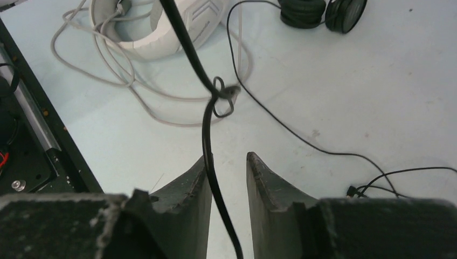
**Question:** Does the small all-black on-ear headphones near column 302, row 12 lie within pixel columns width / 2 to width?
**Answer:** yes

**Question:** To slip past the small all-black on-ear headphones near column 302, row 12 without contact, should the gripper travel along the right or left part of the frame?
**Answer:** left

